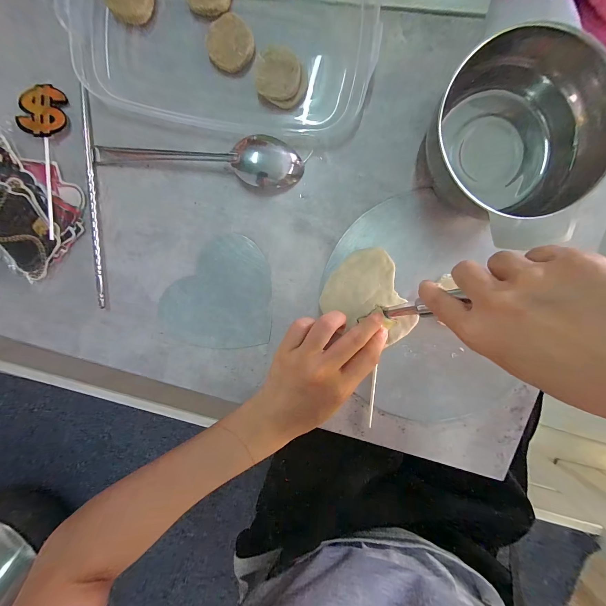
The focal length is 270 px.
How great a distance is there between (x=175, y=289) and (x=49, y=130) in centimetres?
16.6

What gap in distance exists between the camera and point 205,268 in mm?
244

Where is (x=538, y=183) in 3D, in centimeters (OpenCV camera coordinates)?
(19.6, -9.9, 22.2)

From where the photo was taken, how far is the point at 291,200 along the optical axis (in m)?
0.24

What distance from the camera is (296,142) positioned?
230 mm

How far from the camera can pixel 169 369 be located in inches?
9.93

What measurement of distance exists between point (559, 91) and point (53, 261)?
0.44m

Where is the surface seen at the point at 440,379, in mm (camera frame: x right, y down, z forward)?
(130, 73, 252)

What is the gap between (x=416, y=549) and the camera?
296 millimetres

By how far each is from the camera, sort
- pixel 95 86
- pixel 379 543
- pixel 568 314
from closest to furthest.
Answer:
pixel 568 314 → pixel 95 86 → pixel 379 543

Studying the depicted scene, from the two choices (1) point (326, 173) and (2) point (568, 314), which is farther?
(1) point (326, 173)

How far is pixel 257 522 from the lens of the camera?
0.34 m

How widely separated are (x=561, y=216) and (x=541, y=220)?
14 millimetres

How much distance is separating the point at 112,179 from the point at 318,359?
0.777 ft

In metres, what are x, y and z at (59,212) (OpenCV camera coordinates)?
(-0.211, -0.079, 0.231)

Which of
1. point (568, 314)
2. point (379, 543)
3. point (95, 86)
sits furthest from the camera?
point (379, 543)

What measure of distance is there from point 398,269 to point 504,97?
6.24 inches

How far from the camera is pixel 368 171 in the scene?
23.4 cm

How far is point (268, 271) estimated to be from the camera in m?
0.24

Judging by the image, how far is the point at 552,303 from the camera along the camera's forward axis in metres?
0.12

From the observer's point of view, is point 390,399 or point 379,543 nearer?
point 390,399

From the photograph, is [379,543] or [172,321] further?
[379,543]

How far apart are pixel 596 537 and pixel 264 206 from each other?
790mm
